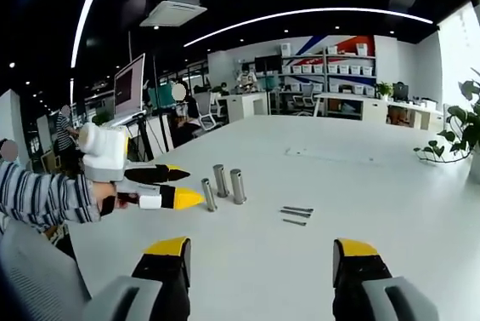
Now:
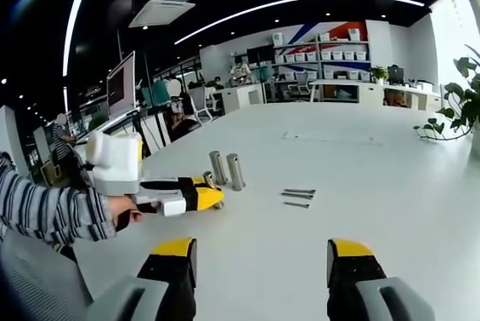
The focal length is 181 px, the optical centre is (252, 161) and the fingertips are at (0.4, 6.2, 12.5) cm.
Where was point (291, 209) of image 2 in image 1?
[289, 227]
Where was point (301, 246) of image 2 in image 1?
[296, 262]
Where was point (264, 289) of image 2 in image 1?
[259, 299]
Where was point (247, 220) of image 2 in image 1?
[246, 234]
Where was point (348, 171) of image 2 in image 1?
[346, 191]
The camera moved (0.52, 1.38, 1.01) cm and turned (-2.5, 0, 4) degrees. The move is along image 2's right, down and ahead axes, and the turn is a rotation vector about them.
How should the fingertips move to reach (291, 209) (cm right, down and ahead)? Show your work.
Same point in image 1: (289, 227)
Lens distortion: small
Corrected for the turn = (289, 227) rotated by (2.5, 0, -4) degrees = (293, 216)
Disparity in y = 216 - 209 = 7 px, too small to triangulate
Estimated depth ≈ 25.7 cm
Right of the camera ≈ 5.8 cm
Down from the camera ≈ 7.1 cm
From the fingertips = (right, down, depth) - fingertips = (5.8, 7.1, 25.7) - (0.4, 6.2, 12.5) = (5.4, 0.9, 13.2) cm
Between the fingers? no
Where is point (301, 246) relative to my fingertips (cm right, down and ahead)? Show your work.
Same point in image 1: (296, 262)
Lens distortion: too large to triangulate
Estimated depth ≈ 19.6 cm
Right of the camera ≈ 5.9 cm
Down from the camera ≈ 10.3 cm
From the fingertips = (right, down, depth) - fingertips = (5.9, 10.3, 19.6) - (0.4, 6.2, 12.5) = (5.5, 4.1, 7.1) cm
Between the fingers? no
